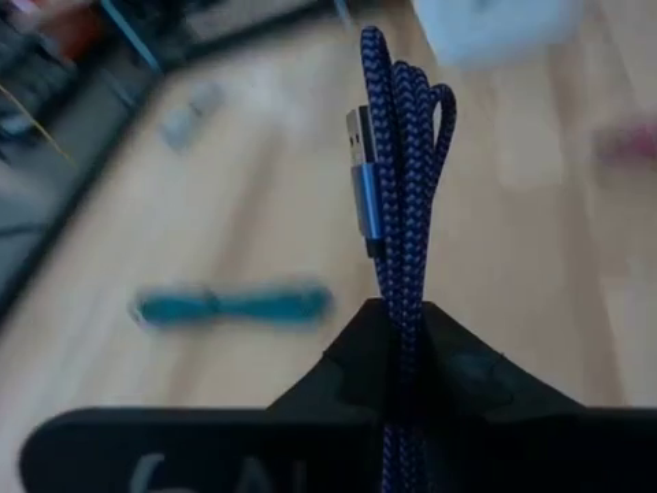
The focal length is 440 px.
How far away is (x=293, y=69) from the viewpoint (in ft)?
1.78

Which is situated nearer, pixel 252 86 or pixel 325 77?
pixel 325 77

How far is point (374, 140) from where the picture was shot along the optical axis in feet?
0.32

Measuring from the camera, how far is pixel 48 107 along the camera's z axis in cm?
395.1

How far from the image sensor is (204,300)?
1.082 ft

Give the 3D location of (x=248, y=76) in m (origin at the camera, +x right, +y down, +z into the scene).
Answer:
(-0.103, -0.222, 0.588)

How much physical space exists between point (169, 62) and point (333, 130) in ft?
1.36

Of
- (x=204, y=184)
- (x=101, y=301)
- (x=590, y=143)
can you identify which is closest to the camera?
(x=590, y=143)

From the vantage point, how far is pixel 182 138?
1.793ft

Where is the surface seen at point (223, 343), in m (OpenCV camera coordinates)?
(-0.072, 0.067, 0.315)

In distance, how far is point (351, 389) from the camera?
2.52 inches

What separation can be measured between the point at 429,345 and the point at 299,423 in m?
0.05

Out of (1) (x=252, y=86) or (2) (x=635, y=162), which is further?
(1) (x=252, y=86)

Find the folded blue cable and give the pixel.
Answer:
[400, 163]

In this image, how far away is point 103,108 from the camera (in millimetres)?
3692

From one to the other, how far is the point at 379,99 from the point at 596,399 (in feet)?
0.59

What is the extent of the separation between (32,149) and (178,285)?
13.735 feet

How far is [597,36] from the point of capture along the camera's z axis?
0.34 meters
